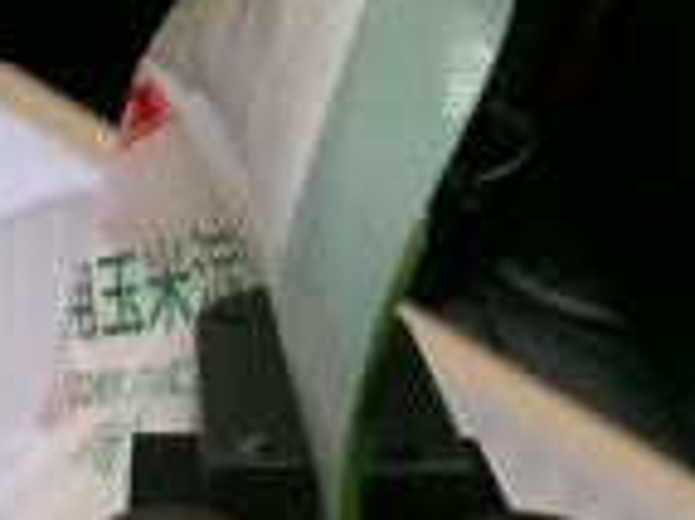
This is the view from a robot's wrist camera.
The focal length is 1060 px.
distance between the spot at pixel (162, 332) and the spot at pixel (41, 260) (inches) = 9
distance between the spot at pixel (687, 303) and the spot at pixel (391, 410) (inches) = 60
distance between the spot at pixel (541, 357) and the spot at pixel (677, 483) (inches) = 51
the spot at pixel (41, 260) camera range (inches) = 13
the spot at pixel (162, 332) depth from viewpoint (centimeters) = 13
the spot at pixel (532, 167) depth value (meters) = 1.85
